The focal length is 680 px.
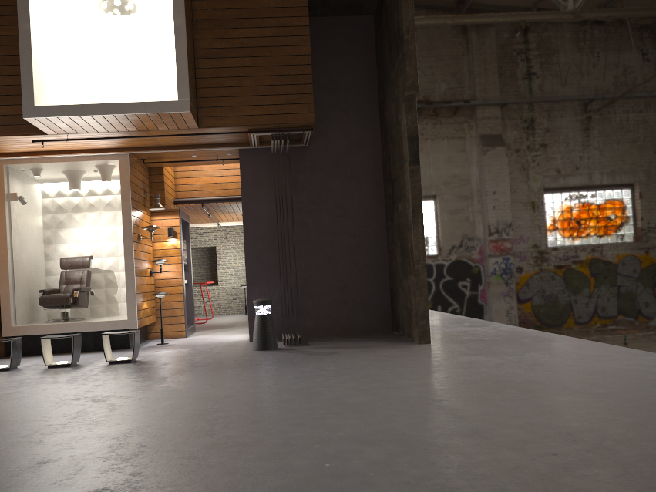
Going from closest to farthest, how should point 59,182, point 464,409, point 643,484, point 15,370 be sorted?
point 643,484, point 464,409, point 15,370, point 59,182

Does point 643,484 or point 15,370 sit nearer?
point 643,484

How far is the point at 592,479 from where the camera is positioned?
2967mm

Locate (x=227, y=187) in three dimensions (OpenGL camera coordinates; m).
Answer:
(-2.01, 1.16, -13.70)

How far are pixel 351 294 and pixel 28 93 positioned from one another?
539 centimetres

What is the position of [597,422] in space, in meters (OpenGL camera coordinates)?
(1.59, -1.04, -4.02)

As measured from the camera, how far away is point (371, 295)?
10825 mm

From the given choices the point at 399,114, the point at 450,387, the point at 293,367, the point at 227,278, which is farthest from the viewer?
the point at 227,278

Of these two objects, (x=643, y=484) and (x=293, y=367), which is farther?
(x=293, y=367)

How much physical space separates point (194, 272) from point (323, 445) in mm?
17465

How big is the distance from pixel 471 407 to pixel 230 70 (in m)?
6.35

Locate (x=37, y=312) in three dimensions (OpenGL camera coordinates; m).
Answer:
(-4.88, -1.12, -11.37)

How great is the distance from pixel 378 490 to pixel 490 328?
8.00 meters

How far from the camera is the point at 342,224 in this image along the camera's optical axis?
427 inches

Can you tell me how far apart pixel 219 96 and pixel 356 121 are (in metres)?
2.49

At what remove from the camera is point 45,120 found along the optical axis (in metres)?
8.41

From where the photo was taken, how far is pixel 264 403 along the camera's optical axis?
522cm

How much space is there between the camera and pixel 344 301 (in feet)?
35.4

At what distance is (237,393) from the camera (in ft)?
18.9

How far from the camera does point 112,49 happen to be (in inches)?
396

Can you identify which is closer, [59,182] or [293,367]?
[293,367]

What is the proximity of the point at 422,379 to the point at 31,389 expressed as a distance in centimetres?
387

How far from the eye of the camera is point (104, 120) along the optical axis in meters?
8.59
